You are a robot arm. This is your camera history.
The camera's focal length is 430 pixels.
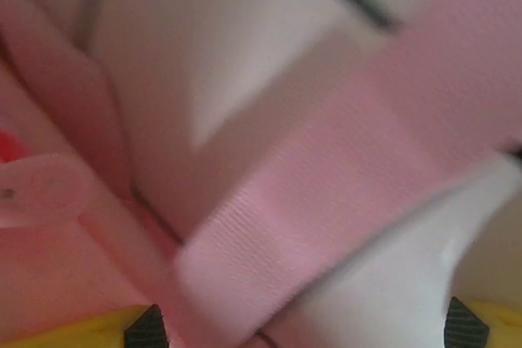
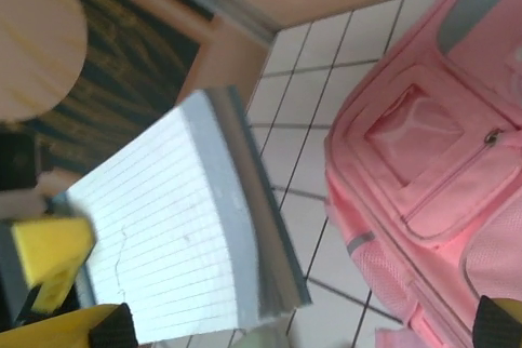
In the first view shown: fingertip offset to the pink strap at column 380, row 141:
right by 1.6 cm, up by 3.8 cm, forward by 1.3 cm
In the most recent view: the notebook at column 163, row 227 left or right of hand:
left
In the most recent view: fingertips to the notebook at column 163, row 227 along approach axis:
8.7 cm
